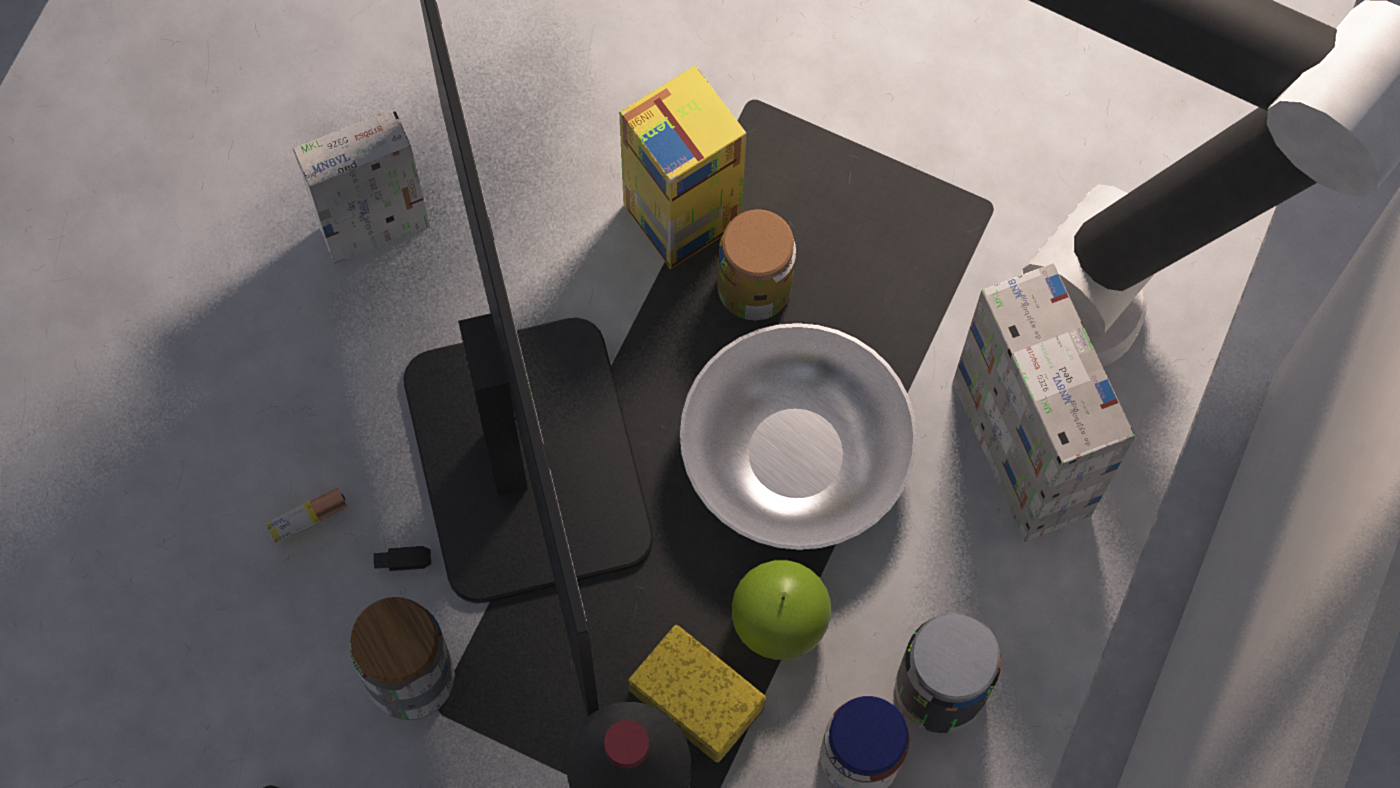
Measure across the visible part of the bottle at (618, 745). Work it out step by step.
Physical size ≈ 8.2 cm
Opposite edges: (569, 745), (687, 745)
Apparent size = 687 - 569 = 118 px
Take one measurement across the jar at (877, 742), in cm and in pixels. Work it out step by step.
Physical size ≈ 6.5 cm
Opposite edges: (822, 742), (908, 742)
Apparent size = 908 - 822 = 86 px
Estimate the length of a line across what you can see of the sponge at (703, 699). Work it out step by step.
Physical size ≈ 9.6 cm
Opposite edges: (649, 655), (744, 732)
Apparent size = √((744 - 649)² + (732 - 655)²) = 122 px
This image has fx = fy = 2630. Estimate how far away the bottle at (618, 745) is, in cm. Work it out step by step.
Distance = focal length × physical size / apparent size = 2630 × 8.2 / 118 = 182.8 cm
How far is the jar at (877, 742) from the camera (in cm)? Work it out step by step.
Distance = focal length × physical size / apparent size = 2630 × 6.5 / 86 = 198.8 cm
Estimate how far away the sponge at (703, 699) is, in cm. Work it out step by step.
Distance = focal length × physical size / apparent size = 2630 × 9.6 / 122 = 207.0 cm
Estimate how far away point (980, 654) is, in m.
1.99
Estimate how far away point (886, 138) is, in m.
2.26
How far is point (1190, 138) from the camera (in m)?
2.26
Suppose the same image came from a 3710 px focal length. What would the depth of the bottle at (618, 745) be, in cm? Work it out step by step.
Distance = focal length × physical size / apparent size = 3710 × 8.2 / 118 = 257.8 cm
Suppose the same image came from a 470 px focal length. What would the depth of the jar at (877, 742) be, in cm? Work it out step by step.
Distance = focal length × physical size / apparent size = 470 × 6.5 / 86 = 35.5 cm
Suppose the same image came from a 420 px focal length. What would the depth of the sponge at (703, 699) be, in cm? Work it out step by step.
Distance = focal length × physical size / apparent size = 420 × 9.6 / 122 = 33.0 cm
